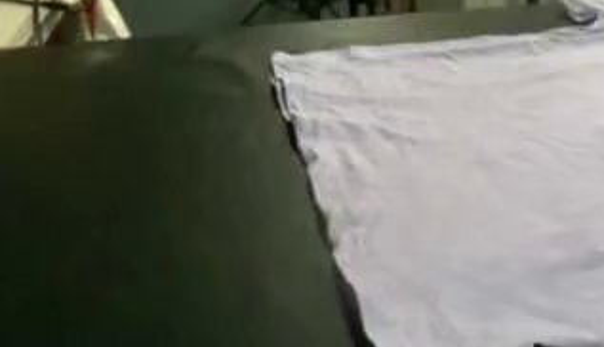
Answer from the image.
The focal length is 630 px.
Tell me the distance between the camera and the spot at pixel (75, 147).
Approx. 46.5 cm.
Depth of the spot at pixel (50, 113) from the viewer?
Approx. 52.1 cm.
Can you estimate how far the spot at pixel (212, 88) is from the spot at pixel (578, 130)?
Approx. 29.6 cm.
What's the distance to the spot at pixel (578, 130) from the camera position?
Approx. 42.4 cm.
